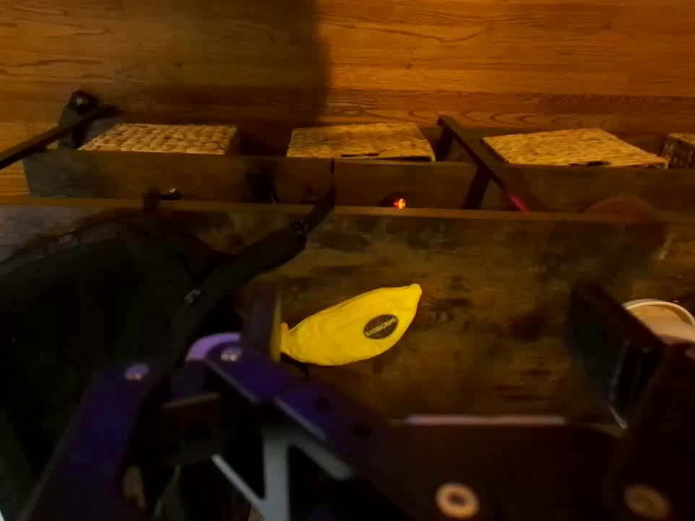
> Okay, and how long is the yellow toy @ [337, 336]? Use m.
0.196 meters.
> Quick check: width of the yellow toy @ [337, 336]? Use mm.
87 millimeters.
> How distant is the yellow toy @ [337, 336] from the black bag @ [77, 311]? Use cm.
33.5 centimeters.
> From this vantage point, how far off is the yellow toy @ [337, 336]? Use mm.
727 millimeters.
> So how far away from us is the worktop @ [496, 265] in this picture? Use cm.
73.4 centimeters.
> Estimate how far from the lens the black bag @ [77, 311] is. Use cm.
66.9 centimeters.
